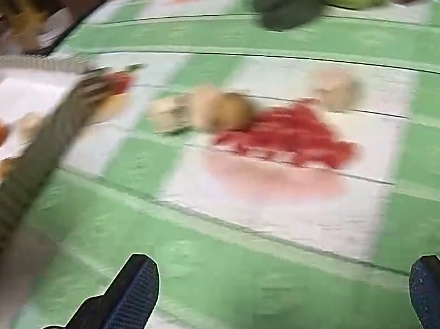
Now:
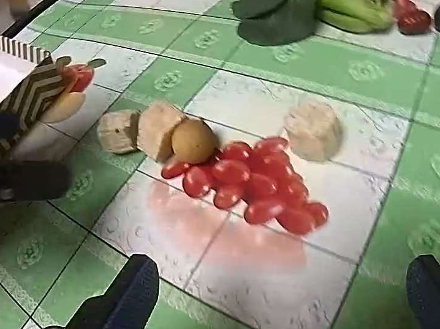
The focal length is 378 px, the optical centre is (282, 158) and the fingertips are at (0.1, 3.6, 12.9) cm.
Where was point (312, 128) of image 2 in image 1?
[333, 87]
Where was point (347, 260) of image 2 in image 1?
[381, 183]
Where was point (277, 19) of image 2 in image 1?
[288, 7]
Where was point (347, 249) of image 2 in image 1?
[379, 174]
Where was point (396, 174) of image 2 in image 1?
[411, 113]
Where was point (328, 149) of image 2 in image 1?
[350, 101]
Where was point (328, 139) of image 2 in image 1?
[349, 94]
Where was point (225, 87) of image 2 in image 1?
[253, 68]
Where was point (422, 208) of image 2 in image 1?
[437, 135]
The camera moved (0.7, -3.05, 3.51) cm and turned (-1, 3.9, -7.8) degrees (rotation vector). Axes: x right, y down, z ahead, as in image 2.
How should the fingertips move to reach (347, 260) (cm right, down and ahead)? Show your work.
Match in image 1: (381, 183)
Lens distortion: small
Without the rotation = (381, 183) rotated by (1, -3.9, 7.8) degrees = (350, 187)
Shift in y = 187 - 260 = -73 px
Pixels from centre = 187 - 158 = 29 px
Depth = (focal length * move down - pixels from centre * move ahead) / shift = (378 * (-3.05) - 29 * 3.51) / (-73) = (-1152.9 - 101.79) / (-73) = -1254.69 / (-73) = 17.2 cm
Right of the camera ≈ 3.1 cm
Down from the camera ≈ 4.8 cm
Offset = (right, down, depth) - fingertips = (3.1, 4.8, 17.2) - (0.1, 3.6, 12.9) = (3.0, 1.2, 4.3) cm
Would closing now pinch that exact spot? no
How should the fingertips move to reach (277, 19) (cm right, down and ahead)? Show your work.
Match in image 1: (288, 7)
Lens distortion: too large to triangulate
Depth by eye ≈ 27.2 cm
Right of the camera ≈ -0.3 cm
Down from the camera ≈ -10.5 cm
Offset = (right, down, depth) - fingertips = (-0.3, -10.5, 27.2) - (0.1, 3.6, 12.9) = (-0.4, -14.1, 14.3) cm
Would closing now pinch that exact spot? no
